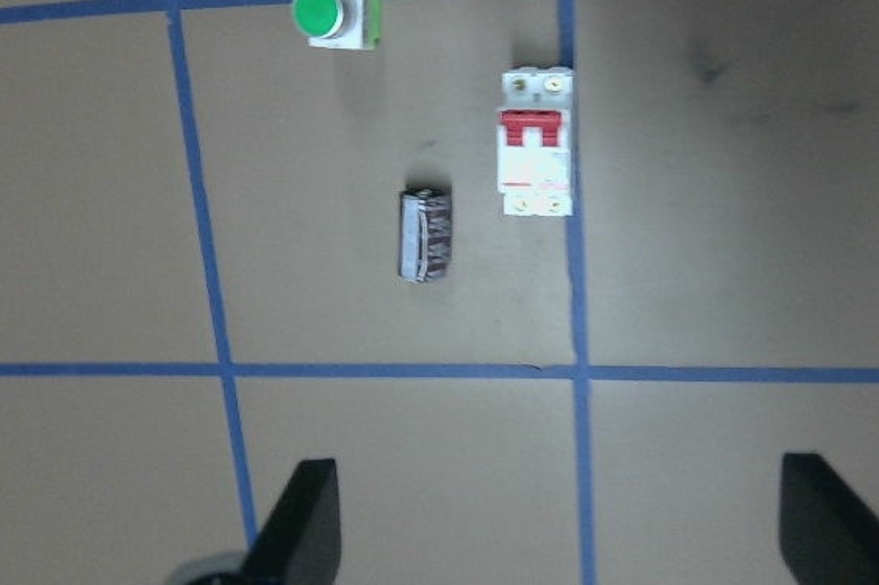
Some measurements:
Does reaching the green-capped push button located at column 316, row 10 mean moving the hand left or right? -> Left.
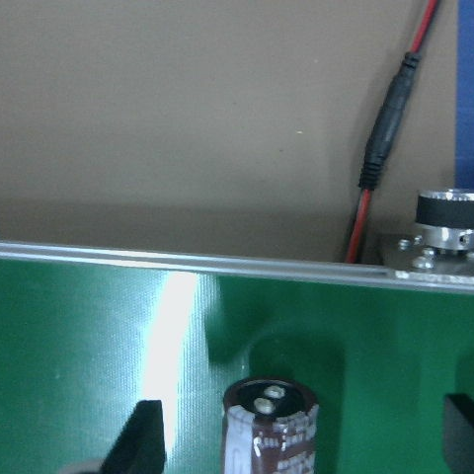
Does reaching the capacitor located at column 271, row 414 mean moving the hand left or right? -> Left.
